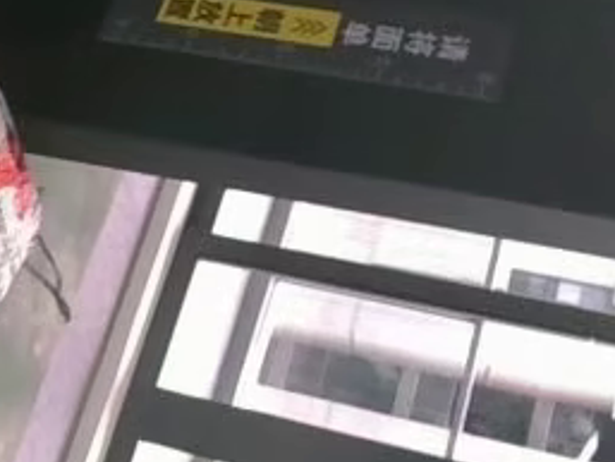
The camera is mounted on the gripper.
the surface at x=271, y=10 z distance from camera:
21 inches.
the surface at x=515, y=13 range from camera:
20 inches.
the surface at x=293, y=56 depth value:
20 inches.
